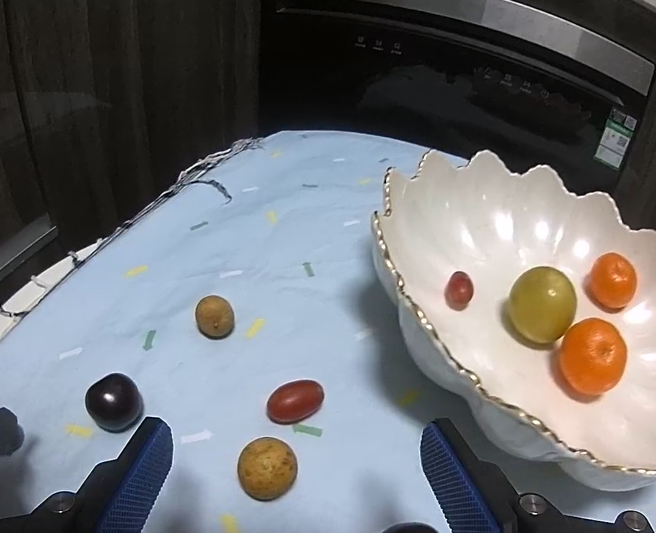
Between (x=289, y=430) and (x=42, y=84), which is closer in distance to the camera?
(x=289, y=430)

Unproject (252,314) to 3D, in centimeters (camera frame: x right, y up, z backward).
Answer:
(-4.5, -2.8, -23.3)

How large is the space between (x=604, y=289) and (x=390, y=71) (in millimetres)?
418

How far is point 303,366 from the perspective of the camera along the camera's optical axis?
8.23 inches

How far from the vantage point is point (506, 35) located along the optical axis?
1.398 ft

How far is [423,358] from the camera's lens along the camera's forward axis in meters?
0.171

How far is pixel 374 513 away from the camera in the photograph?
0.490ft

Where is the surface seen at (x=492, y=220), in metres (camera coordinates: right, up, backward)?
(0.137, 0.040, -0.312)

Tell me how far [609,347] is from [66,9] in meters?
0.549

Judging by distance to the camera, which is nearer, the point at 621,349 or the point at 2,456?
the point at 2,456

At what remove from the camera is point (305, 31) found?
0.535m

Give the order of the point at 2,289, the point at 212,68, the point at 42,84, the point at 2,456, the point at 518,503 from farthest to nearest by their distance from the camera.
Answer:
the point at 212,68 → the point at 2,289 → the point at 42,84 → the point at 2,456 → the point at 518,503

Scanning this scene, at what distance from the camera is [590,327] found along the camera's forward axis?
197 mm

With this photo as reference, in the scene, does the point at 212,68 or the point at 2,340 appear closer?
the point at 2,340

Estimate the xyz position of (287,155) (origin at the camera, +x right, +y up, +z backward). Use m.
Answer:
(-0.041, 0.116, -0.402)

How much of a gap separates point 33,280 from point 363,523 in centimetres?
27.4

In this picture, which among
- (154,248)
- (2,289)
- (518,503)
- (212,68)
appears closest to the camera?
(518,503)

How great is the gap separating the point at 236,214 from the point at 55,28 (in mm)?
300

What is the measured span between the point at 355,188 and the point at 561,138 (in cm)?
33.9

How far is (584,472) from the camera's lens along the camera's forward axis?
128 mm

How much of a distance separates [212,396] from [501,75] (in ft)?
1.707

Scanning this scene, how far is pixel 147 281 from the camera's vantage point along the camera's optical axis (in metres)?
0.242

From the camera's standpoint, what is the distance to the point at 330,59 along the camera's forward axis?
551 millimetres
